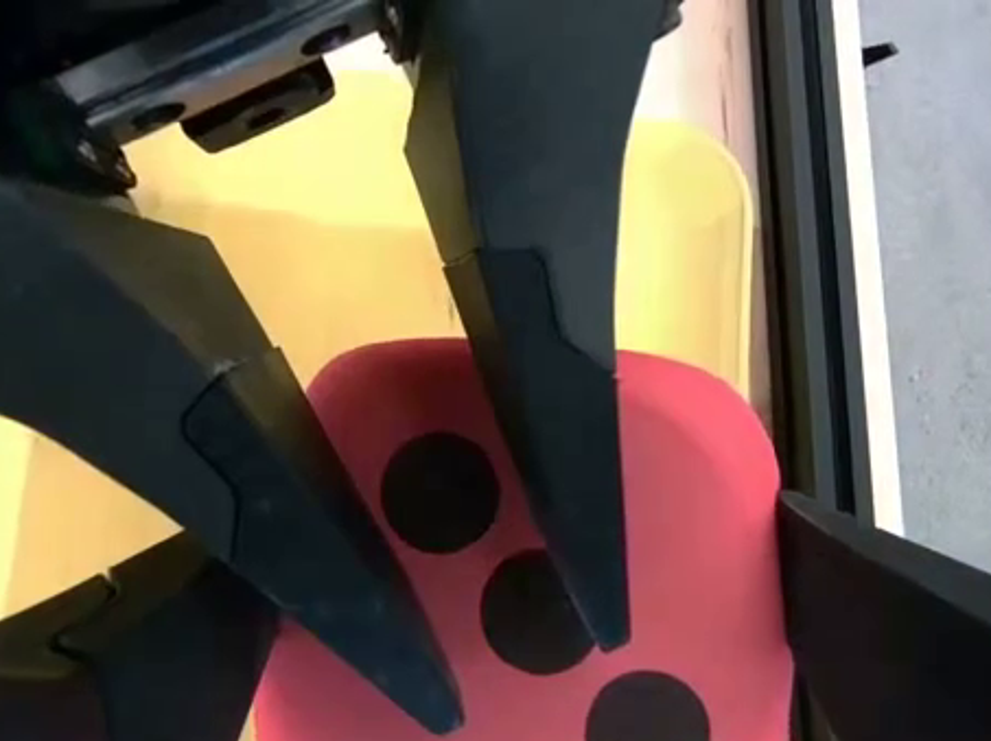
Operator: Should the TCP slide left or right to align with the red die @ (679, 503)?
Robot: right
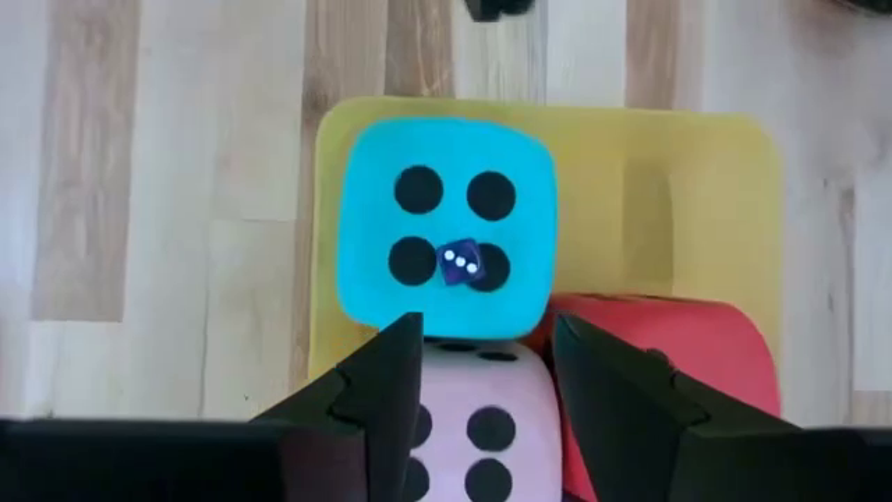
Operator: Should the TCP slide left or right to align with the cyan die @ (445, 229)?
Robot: left
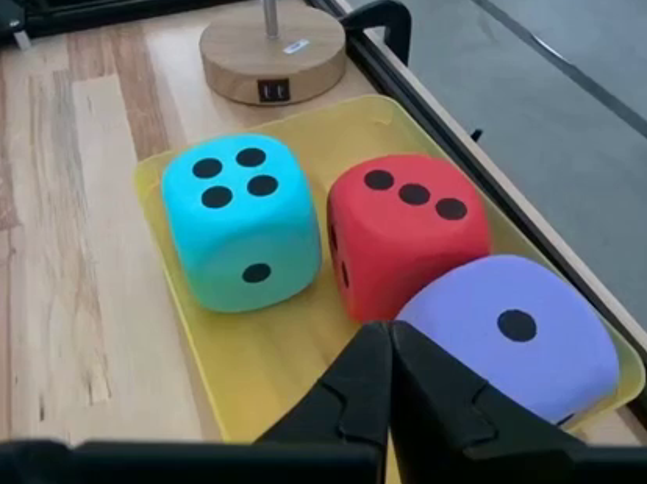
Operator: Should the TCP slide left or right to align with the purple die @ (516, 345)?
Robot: right
